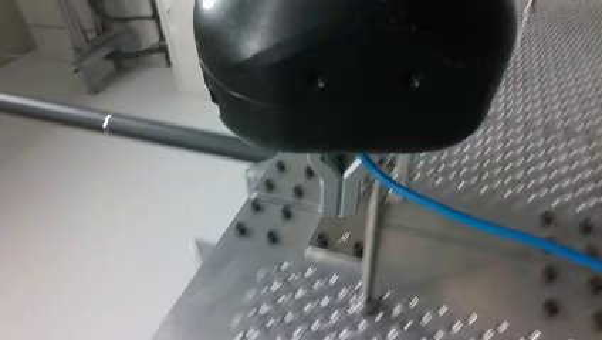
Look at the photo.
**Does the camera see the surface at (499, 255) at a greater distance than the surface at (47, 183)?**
no

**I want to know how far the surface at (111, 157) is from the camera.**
approximately 1.610 meters

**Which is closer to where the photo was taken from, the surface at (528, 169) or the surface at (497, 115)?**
the surface at (528, 169)

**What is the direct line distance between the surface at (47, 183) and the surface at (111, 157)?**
approximately 0.225 meters

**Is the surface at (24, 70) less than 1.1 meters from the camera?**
no

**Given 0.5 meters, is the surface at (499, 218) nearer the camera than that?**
yes

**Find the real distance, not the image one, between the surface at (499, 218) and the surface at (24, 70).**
approximately 2.498 meters

